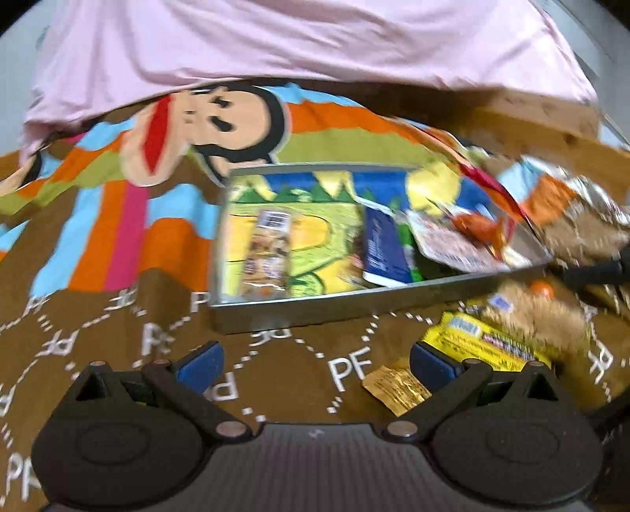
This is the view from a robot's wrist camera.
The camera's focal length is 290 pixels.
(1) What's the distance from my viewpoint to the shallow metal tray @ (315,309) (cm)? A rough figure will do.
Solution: 22 cm
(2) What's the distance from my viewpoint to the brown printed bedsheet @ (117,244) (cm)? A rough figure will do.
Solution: 26 cm
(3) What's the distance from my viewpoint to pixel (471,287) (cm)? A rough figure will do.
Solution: 24 cm
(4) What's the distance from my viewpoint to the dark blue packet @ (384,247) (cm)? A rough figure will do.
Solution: 27 cm
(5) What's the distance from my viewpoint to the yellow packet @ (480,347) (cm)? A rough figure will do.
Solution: 18 cm
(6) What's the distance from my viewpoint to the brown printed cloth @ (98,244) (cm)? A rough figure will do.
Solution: 25 cm
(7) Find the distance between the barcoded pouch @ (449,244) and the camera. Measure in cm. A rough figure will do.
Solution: 29 cm
